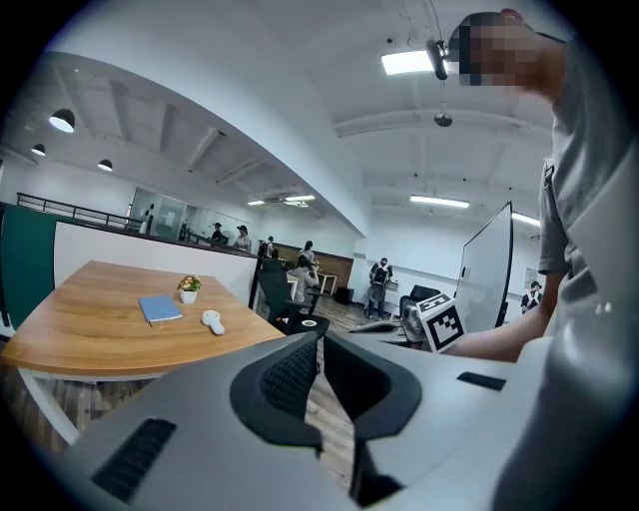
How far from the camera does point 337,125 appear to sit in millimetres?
2142

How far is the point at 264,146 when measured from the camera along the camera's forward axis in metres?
1.38

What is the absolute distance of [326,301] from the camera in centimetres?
421.1

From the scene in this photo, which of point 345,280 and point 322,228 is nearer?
point 345,280

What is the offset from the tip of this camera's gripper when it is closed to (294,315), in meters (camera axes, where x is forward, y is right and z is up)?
(1.148, -0.224, -0.462)

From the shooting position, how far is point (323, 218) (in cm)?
544.6

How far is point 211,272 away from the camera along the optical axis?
1.20 meters

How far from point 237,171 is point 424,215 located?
6.25 m

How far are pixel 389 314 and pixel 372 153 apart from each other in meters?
3.91

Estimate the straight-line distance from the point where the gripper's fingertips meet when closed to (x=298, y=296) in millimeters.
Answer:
2372

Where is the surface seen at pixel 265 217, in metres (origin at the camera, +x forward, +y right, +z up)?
(6.303, -2.359, 1.755)

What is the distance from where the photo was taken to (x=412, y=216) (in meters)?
3.89

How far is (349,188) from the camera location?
307.3 cm

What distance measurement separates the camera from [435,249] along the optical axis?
3.47 metres

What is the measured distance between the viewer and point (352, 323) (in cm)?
295.9

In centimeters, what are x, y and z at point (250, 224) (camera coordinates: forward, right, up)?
(626.8, -304.2, 146.0)

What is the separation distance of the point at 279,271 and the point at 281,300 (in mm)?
362

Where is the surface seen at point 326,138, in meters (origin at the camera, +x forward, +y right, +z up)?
(2.173, 0.138, 2.020)

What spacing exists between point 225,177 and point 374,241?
615.6 cm

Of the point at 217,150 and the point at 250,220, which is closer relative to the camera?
the point at 217,150

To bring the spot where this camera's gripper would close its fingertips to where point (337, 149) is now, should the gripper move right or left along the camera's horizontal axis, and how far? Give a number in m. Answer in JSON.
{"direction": "right", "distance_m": 0.350}

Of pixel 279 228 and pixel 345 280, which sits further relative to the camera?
pixel 279 228

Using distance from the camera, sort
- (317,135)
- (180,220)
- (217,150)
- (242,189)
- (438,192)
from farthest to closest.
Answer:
(242,189), (180,220), (217,150), (438,192), (317,135)

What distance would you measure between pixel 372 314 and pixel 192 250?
13.122 ft

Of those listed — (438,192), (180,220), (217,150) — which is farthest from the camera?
(180,220)

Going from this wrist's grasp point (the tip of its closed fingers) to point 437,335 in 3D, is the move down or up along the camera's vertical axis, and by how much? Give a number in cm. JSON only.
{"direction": "down", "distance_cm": 6.3}

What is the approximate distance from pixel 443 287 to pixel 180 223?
8895 millimetres
